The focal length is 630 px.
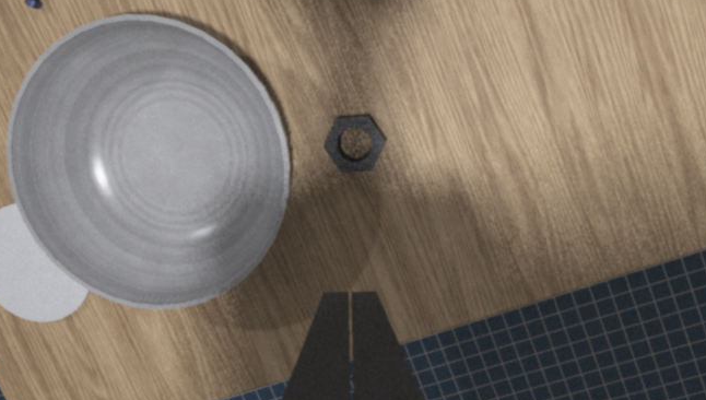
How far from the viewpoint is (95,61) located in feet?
1.201

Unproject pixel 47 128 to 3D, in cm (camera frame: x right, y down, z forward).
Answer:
(-18.6, -4.3, 37.4)

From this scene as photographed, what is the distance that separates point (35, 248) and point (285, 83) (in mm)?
207

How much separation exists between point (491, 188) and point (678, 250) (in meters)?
0.114

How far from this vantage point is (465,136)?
375mm

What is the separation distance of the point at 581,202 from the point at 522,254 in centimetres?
4.6

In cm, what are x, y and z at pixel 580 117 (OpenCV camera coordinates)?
(13.1, -4.7, 36.6)

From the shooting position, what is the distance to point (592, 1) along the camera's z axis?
1.154 feet

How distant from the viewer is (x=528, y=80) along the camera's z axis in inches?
14.34

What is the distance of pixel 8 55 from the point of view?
0.396 meters

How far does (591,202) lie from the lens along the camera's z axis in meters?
0.375

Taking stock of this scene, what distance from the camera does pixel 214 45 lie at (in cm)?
32.9

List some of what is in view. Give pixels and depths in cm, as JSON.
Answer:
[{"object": "coaster", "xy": [23, 271], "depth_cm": 42.4}, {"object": "bowl", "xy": [148, 162], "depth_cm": 39.7}, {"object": "nut", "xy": [342, 156], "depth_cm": 37.0}]

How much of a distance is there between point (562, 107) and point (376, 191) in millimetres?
118

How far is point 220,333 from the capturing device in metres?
0.421
